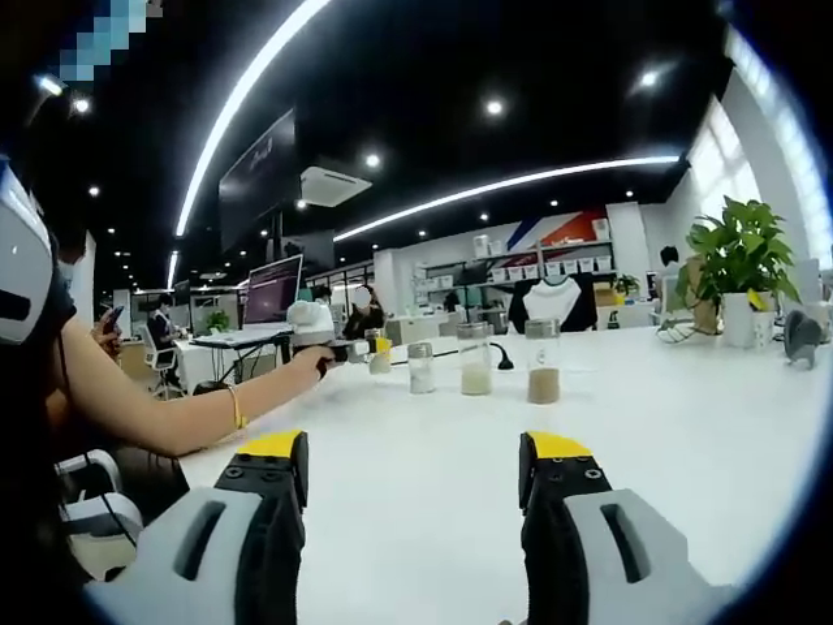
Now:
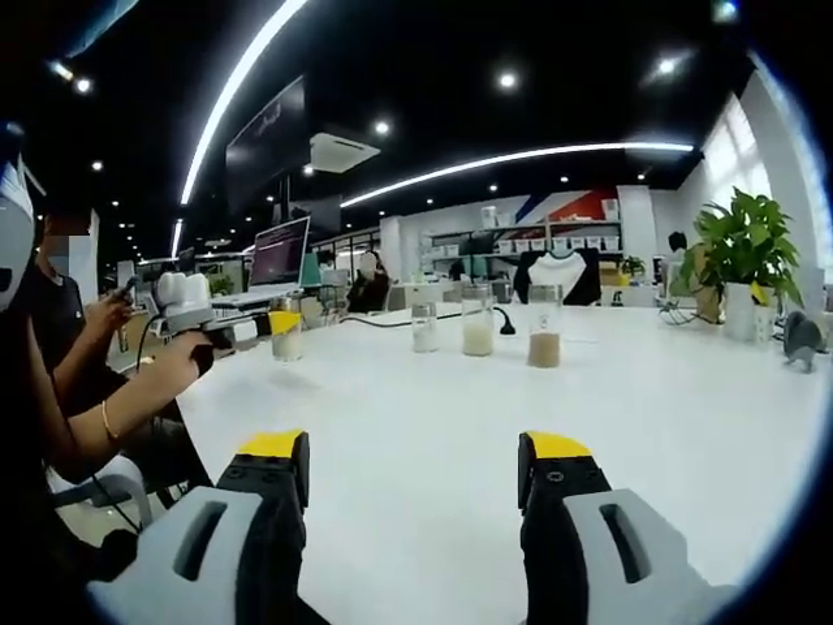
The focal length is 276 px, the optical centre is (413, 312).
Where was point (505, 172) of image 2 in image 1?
[496, 200]
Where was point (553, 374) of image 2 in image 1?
[553, 408]
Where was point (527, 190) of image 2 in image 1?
[518, 217]
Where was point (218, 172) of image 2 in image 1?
[212, 205]
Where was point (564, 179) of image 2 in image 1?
[554, 202]
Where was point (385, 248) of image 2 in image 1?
[380, 281]
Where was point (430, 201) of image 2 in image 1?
[422, 233]
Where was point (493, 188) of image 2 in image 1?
[485, 217]
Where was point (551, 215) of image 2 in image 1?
[542, 240]
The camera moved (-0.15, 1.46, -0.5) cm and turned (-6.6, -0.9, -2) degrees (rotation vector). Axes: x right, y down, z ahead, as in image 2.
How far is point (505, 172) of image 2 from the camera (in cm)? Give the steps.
In image 1: (496, 200)
Lens distortion: too large to triangulate
Estimated depth ≈ 446.1 cm
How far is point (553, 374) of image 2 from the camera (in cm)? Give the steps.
In image 1: (553, 408)
Lens distortion: too large to triangulate
Estimated depth ≈ 34.2 cm
